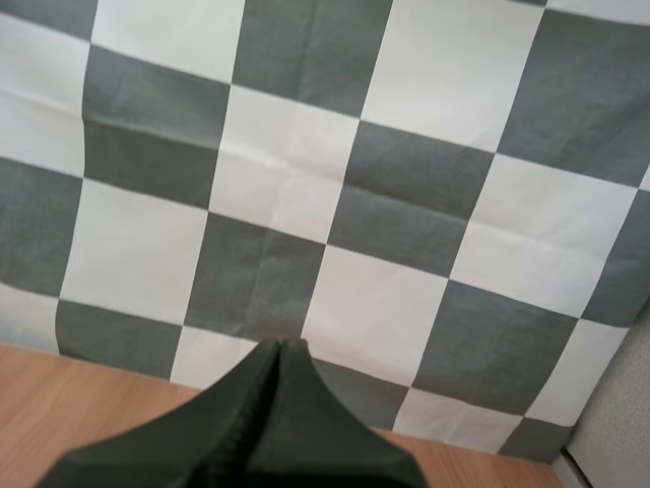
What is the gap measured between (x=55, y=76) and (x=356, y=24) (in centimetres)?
33.6

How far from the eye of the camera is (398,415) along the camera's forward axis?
539 millimetres

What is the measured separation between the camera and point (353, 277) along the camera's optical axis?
49.6 centimetres

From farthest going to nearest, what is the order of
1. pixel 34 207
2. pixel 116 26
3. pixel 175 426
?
pixel 34 207
pixel 116 26
pixel 175 426

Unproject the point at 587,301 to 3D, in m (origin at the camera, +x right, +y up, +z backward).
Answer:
(0.320, -0.066, -0.480)

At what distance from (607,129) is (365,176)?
0.272 meters

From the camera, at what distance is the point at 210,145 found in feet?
1.515

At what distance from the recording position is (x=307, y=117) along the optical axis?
0.448 meters

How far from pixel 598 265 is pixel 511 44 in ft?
0.909

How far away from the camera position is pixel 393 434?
543 mm

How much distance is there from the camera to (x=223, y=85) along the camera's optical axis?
1.443 feet

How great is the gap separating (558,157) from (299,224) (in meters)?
0.308

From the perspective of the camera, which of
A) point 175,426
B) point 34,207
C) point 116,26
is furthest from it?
point 34,207

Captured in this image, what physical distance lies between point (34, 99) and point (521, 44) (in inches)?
21.20

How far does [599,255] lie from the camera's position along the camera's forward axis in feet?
1.527

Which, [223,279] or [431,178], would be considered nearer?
[431,178]

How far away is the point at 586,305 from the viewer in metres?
0.482

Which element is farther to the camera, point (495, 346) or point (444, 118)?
point (495, 346)

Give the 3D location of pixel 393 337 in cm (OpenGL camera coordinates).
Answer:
(8.5, -11.4, -50.6)

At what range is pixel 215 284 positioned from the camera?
0.510m

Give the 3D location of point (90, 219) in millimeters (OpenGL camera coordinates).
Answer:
(-292, 36, -483)

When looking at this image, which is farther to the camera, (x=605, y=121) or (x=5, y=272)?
(x=5, y=272)

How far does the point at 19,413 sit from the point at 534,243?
607 mm
